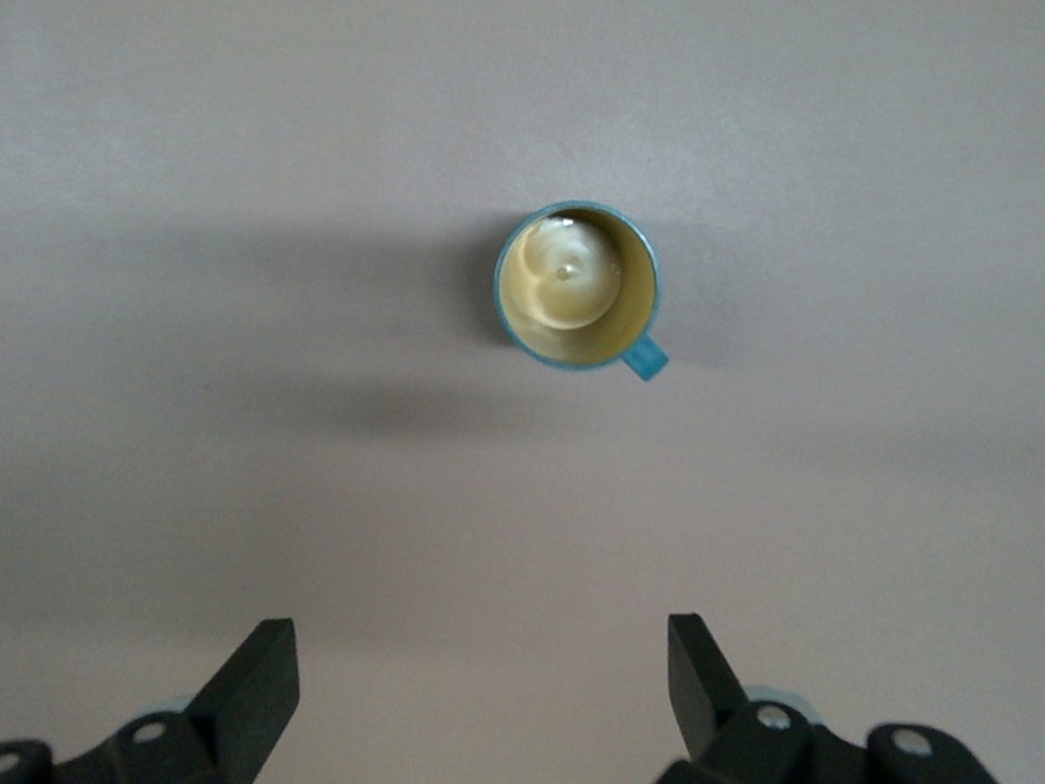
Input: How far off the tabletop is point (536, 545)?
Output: approx. 0.0cm
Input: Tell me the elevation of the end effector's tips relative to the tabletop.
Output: approx. 26.4cm
